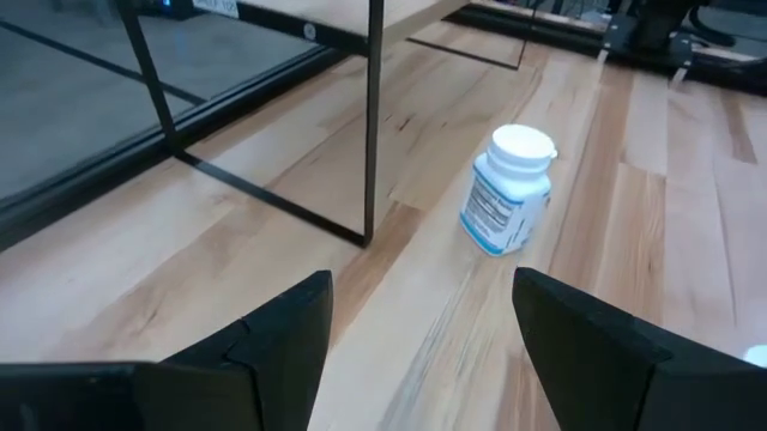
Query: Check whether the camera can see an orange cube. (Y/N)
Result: N
Query: Find a black shelf leg and give the pixel.
Result: 373,120
